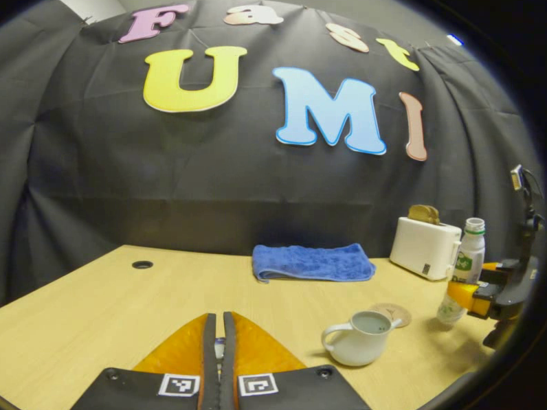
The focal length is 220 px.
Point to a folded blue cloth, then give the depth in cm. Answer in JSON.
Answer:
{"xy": [311, 262], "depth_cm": 57.7}

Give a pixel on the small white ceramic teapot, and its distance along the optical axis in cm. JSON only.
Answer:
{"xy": [359, 338], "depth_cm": 21.6}

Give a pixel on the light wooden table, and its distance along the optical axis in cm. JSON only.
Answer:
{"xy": [105, 311], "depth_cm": 25.0}

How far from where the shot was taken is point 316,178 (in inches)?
25.86

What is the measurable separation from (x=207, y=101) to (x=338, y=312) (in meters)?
0.703

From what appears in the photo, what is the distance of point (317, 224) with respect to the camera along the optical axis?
67.6 centimetres

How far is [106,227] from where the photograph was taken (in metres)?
0.562

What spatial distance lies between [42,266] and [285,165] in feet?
3.277

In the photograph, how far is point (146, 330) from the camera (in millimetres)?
239

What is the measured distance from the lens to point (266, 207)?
25.34 inches

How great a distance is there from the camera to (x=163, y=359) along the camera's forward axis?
2.52 inches

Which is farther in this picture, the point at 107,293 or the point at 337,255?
the point at 337,255

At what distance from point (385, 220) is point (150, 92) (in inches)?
35.87

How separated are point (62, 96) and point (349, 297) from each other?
1.182 meters

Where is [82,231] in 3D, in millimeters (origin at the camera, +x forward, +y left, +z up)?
(526, 638, -97)

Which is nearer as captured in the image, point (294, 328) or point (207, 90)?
point (294, 328)

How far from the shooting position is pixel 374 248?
706 mm

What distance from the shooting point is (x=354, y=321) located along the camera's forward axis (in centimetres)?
25.9

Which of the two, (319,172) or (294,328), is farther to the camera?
(319,172)

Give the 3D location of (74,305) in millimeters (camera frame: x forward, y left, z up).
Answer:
(227, 343, -210)
